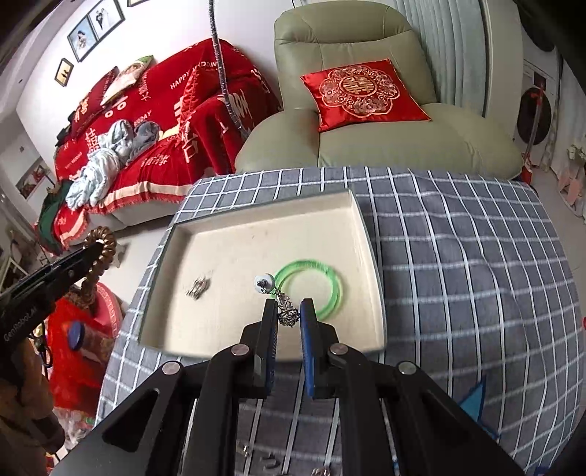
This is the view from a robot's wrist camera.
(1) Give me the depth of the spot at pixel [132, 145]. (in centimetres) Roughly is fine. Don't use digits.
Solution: one hundred ten centimetres
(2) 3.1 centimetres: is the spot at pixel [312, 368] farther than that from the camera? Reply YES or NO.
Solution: YES
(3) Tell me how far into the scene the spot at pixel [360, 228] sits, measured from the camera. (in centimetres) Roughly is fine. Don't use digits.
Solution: twenty-six centimetres
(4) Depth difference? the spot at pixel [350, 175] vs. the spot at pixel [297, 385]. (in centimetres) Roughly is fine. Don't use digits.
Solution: sixteen centimetres
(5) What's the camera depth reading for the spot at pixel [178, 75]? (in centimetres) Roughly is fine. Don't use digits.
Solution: ninety-eight centimetres
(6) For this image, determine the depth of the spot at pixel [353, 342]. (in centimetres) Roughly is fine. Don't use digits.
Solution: twenty-one centimetres
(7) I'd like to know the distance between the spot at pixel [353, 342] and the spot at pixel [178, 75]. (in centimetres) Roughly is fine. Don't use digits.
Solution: one hundred sixty-two centimetres
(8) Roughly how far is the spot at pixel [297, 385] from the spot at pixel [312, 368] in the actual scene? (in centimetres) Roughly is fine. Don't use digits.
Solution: sixteen centimetres
